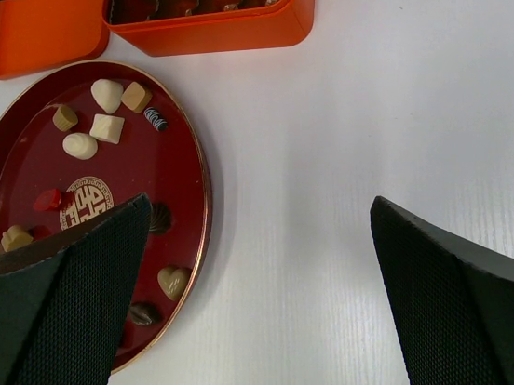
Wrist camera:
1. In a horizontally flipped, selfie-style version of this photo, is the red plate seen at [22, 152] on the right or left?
right
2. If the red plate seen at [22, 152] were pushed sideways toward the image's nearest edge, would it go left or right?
left
